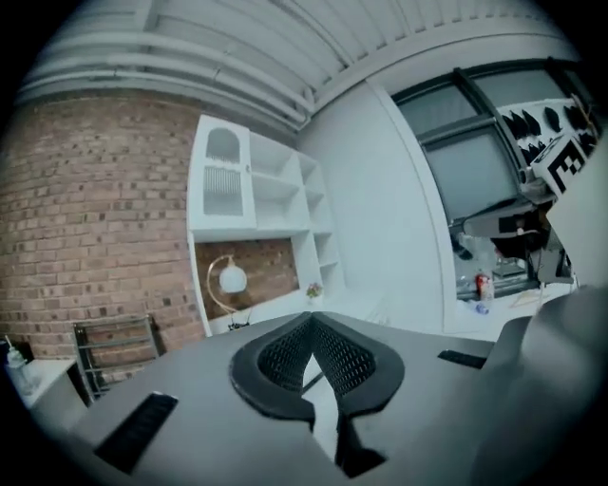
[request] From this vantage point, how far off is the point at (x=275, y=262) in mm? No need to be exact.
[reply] 1059 mm
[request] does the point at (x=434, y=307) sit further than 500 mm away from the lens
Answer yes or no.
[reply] yes
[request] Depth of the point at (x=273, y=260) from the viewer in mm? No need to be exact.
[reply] 1047 mm
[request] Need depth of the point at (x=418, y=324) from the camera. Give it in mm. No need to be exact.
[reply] 831 mm
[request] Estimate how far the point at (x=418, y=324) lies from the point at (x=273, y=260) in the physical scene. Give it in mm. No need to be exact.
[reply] 1210 mm
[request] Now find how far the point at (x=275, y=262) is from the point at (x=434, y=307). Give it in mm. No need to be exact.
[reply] 1221 mm
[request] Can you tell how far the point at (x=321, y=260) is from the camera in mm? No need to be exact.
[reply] 1244 mm
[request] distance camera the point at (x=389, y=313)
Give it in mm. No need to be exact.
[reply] 990 mm
